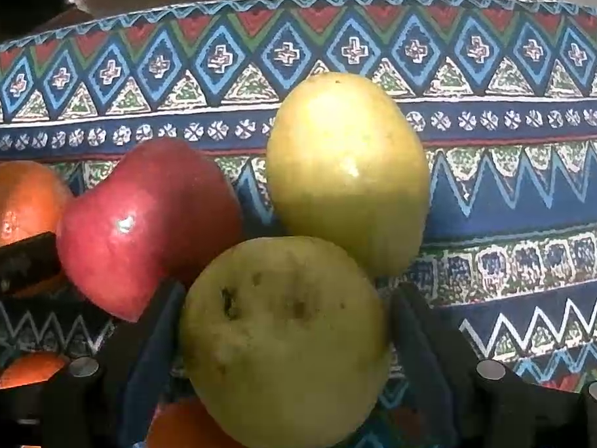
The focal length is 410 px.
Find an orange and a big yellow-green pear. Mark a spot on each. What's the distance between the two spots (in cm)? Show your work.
Orange: at (18, 199), depth ≈ 14.5 cm
Big yellow-green pear: at (346, 167), depth ≈ 13.2 cm
Gap across the image ≈ 13.4 cm
Depth gap = 14.5 - 13.2 = 1.3 cm
Distance = √(gap across the image² + depth gap²) = √(13.4² + 1.3²) = 13.5 cm
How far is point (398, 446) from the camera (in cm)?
13.9
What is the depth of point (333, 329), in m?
0.093
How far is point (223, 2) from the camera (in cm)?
22.2
